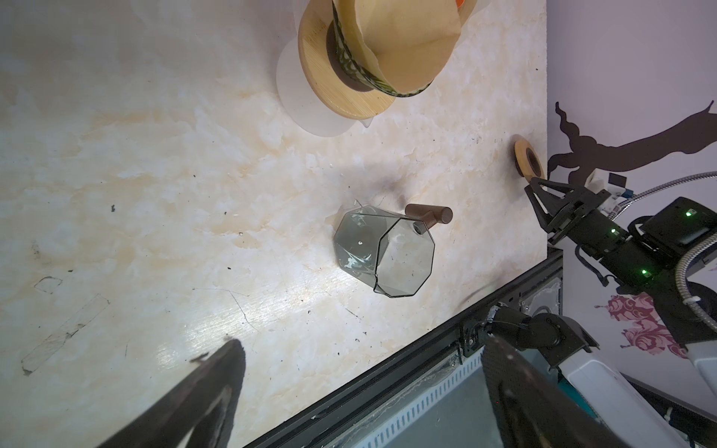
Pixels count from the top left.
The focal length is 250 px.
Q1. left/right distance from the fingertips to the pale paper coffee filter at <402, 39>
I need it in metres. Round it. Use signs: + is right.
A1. 0.04

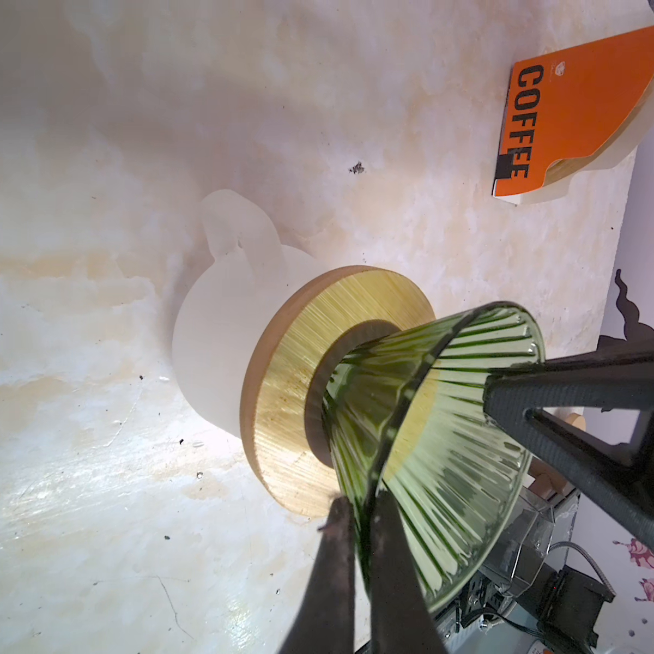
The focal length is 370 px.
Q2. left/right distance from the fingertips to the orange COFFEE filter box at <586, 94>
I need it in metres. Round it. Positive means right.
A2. 0.19

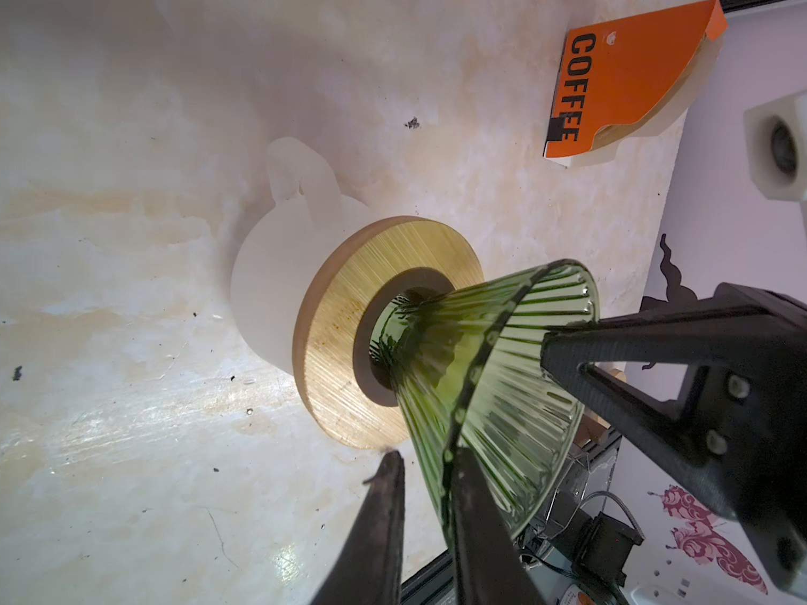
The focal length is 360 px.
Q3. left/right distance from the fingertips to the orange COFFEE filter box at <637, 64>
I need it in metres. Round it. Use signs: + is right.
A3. 0.18

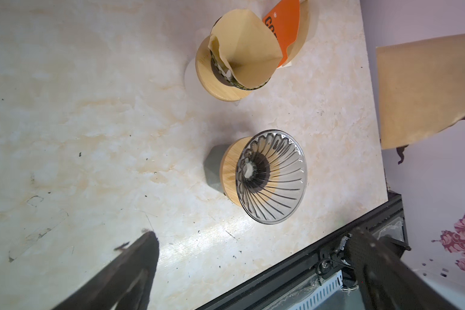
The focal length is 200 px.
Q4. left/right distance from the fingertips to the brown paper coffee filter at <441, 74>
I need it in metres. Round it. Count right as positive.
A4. 0.18

